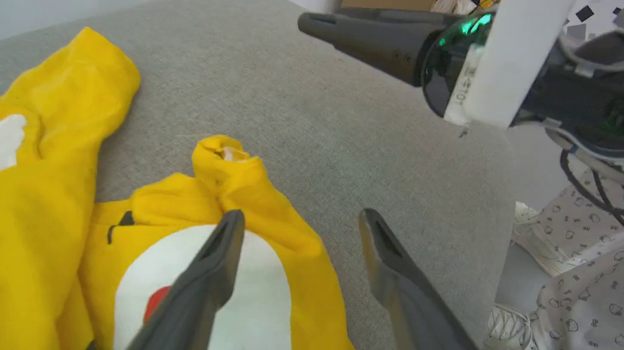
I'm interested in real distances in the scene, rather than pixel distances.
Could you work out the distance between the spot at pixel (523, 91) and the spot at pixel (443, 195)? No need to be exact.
0.16 metres
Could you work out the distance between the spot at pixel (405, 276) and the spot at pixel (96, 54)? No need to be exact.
0.28 metres
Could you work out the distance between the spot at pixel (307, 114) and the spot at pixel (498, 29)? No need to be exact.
0.18 metres
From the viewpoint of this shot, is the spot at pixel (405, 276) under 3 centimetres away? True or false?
false
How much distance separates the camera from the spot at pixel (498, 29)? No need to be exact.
0.11 metres
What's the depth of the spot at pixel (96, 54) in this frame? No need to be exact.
0.23 metres
